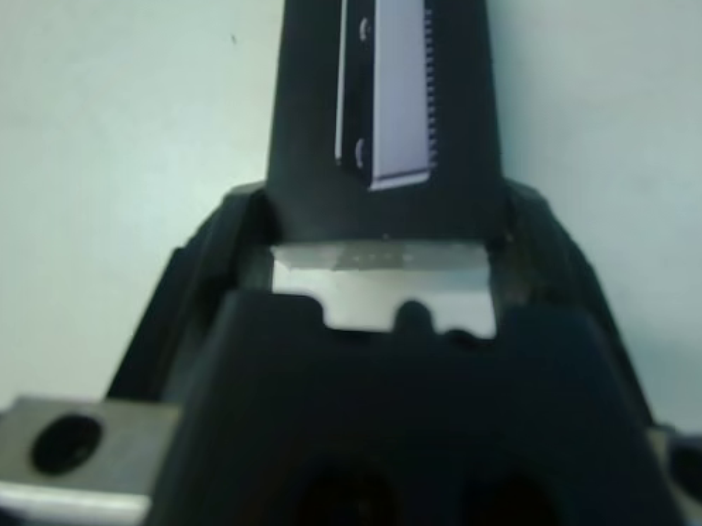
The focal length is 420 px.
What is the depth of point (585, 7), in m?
0.164
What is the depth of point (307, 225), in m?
0.102
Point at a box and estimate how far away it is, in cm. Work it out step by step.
Position in the image: (386, 152)
Opposite edges: (278, 82), (490, 61)
Apparent span = sqrt((490 - 278)**2 + (82 - 61)**2) = 213 px
Actual span ~ 5.8 cm
Distance from the camera = focal length * actual span / apparent span = 420 * 5.8 / 213 = 11.4 cm
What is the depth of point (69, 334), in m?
0.172
